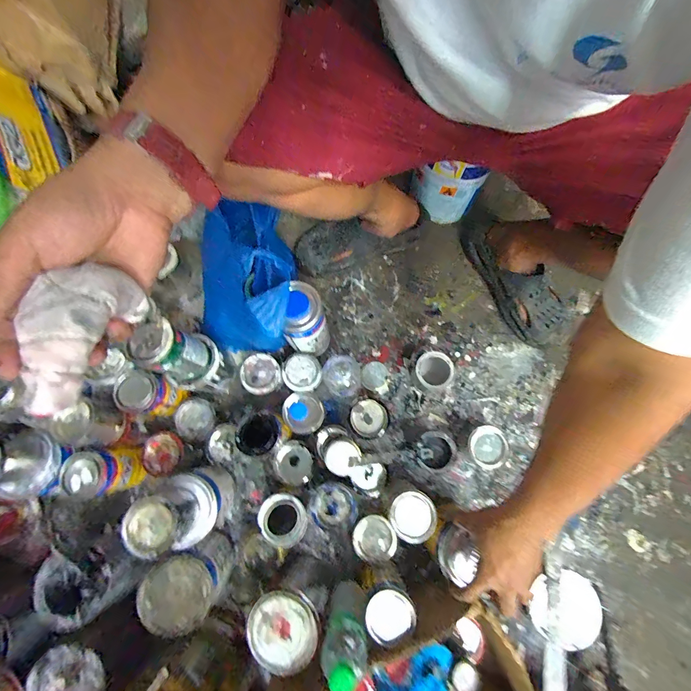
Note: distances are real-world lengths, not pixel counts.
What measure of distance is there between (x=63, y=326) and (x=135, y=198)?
0.095 m

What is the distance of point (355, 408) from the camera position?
23.20 inches

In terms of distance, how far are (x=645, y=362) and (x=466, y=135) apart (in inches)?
13.73

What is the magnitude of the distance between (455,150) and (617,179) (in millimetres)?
201

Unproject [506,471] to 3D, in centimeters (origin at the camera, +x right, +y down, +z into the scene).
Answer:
(32.0, 25.0, 65.8)

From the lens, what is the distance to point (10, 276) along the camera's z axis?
20.9cm

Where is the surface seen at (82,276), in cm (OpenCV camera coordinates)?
(-17.1, -4.5, 22.5)

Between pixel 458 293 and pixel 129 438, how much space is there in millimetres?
708

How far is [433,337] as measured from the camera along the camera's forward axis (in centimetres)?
72.4

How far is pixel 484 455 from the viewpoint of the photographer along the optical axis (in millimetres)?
614

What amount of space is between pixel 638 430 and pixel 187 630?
0.616m

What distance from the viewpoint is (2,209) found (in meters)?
0.500

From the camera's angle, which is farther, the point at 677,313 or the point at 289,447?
the point at 289,447

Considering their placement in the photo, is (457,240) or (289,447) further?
(457,240)

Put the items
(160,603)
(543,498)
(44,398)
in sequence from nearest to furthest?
(44,398), (543,498), (160,603)

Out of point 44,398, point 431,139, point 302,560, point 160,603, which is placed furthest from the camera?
point 302,560

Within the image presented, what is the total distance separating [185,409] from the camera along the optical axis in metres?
0.623

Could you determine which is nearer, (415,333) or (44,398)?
(44,398)

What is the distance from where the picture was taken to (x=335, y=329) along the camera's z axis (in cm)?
72.9

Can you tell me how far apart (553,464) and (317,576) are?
1.533 ft

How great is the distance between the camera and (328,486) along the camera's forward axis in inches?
21.84

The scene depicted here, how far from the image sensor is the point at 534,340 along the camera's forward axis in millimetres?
674

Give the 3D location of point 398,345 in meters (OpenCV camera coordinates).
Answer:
(0.114, -0.001, 0.715)
